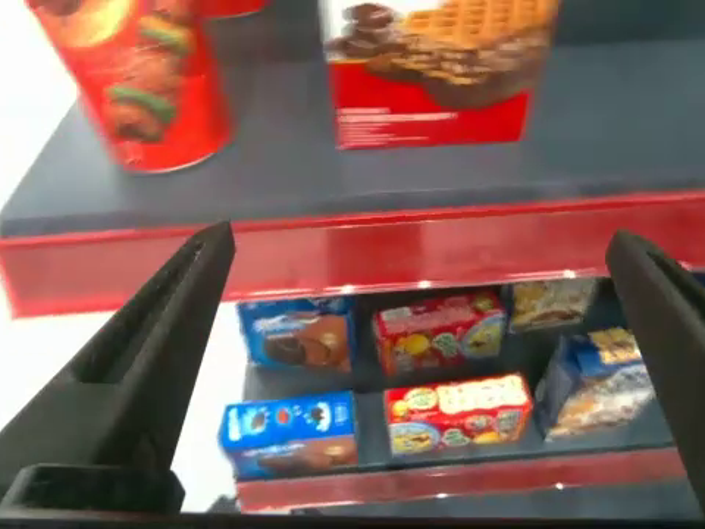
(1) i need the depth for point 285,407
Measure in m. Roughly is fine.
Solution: 0.47 metres
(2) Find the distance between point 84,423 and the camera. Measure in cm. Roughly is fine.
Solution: 7 centimetres
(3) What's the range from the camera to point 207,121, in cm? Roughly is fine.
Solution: 24 centimetres
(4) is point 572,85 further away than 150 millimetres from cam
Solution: Yes
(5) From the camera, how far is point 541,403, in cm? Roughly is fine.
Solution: 49 centimetres
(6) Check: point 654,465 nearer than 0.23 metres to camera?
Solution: No
